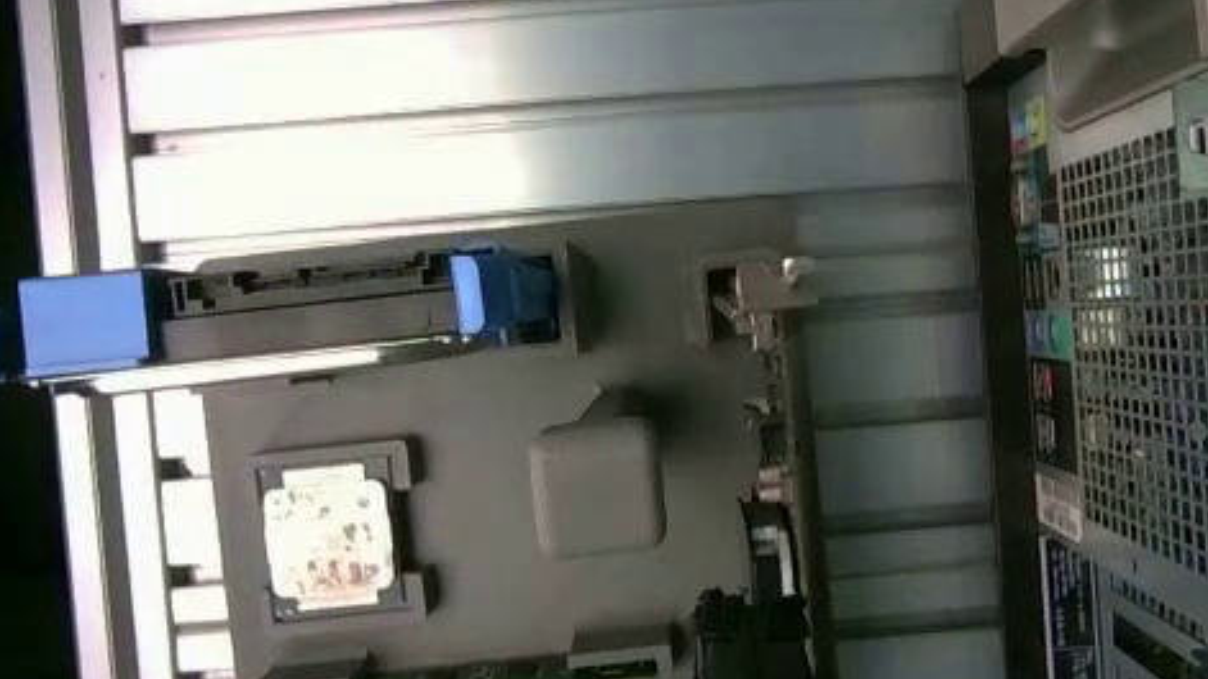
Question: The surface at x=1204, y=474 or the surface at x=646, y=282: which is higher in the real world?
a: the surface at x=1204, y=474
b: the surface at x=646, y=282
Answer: a

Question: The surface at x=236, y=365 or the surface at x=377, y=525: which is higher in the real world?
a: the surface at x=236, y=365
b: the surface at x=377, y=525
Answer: a

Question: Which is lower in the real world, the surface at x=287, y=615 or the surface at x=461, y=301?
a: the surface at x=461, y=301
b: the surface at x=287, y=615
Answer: b

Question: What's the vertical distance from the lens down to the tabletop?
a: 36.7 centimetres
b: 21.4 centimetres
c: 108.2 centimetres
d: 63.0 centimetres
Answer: a

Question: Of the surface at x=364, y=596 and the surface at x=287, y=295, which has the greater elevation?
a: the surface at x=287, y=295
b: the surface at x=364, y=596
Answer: a

